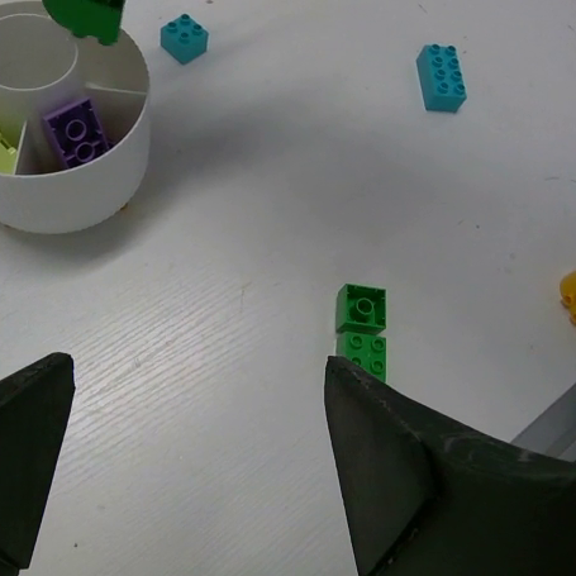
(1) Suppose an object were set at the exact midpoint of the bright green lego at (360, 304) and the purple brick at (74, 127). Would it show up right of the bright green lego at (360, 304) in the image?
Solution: no
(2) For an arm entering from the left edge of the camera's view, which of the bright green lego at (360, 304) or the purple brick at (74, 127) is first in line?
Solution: the purple brick
